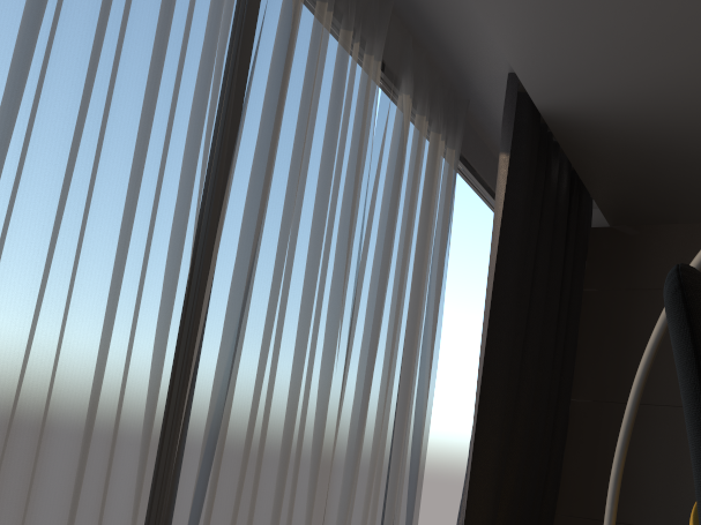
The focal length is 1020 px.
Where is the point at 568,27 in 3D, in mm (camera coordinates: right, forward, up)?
(817, 3748, 881)

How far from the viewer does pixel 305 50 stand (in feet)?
11.6

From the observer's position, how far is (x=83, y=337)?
8.35ft

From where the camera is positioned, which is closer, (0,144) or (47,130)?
(0,144)

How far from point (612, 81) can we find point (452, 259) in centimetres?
152

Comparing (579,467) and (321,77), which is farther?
(579,467)

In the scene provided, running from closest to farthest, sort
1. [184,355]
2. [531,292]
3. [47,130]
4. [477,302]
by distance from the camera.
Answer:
[47,130] < [184,355] < [531,292] < [477,302]

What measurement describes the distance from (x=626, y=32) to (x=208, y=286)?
1.85m

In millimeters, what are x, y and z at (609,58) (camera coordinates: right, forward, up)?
(1023, 3955, 808)

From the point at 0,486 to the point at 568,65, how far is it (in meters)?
2.74

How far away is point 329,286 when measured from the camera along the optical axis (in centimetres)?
382

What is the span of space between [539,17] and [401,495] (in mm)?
2190

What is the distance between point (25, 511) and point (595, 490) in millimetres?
4293

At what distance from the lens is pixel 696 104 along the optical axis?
427cm

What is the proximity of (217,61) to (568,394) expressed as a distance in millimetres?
3604

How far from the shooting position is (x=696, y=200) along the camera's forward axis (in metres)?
5.55

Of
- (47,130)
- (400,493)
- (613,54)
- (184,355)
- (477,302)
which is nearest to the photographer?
(47,130)

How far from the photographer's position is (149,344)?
2770mm

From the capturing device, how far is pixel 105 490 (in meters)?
2.62

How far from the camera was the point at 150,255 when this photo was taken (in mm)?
2813

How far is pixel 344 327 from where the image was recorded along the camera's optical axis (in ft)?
13.0

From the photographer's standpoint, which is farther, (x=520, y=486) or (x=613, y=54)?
(x=520, y=486)

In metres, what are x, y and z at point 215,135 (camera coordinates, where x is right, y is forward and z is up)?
(-0.40, 3.05, 0.38)
